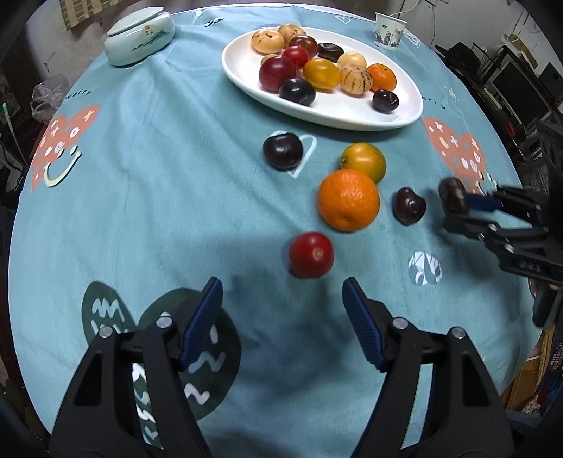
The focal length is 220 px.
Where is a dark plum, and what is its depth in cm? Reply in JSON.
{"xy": [283, 151], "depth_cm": 16.1}
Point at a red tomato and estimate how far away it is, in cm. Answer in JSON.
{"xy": [311, 254], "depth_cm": 12.8}
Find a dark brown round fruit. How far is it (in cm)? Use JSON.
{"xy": [453, 196], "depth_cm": 13.8}
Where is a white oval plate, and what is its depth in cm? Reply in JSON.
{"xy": [352, 121], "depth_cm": 15.8}
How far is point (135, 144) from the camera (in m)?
0.168
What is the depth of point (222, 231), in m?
0.153
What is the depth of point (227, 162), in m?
0.169
